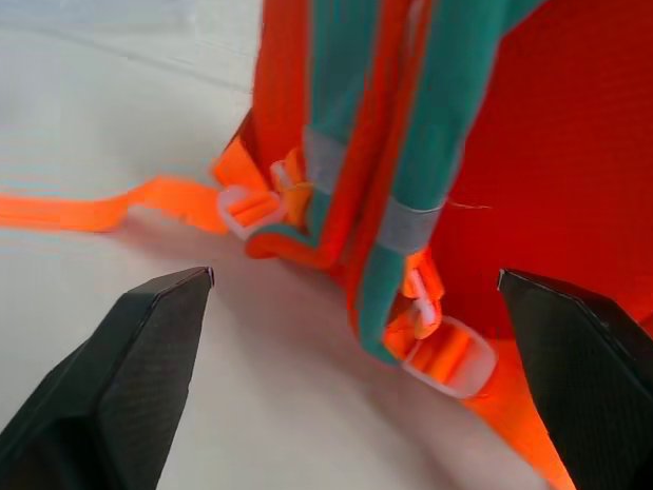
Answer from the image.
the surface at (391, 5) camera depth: 4 in
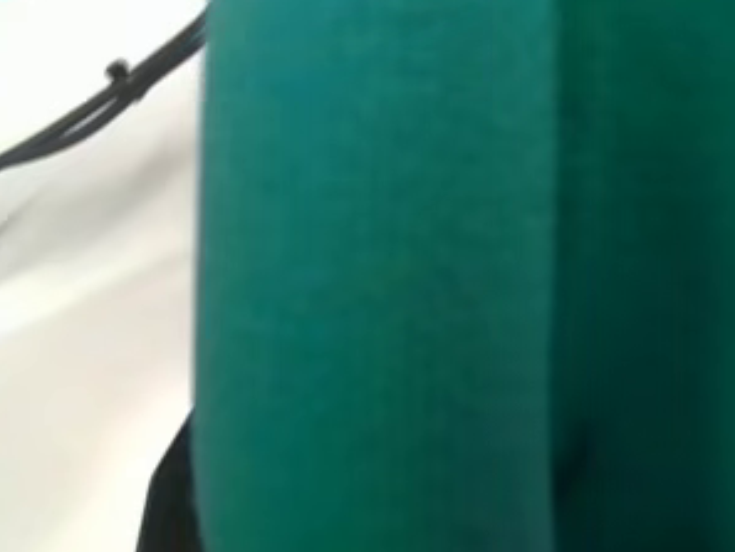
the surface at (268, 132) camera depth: 2 in
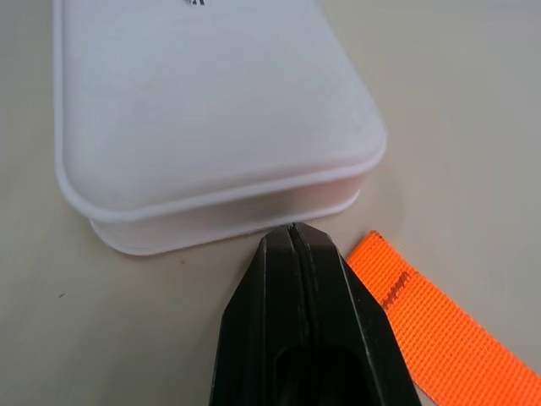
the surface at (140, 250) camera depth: 4 in
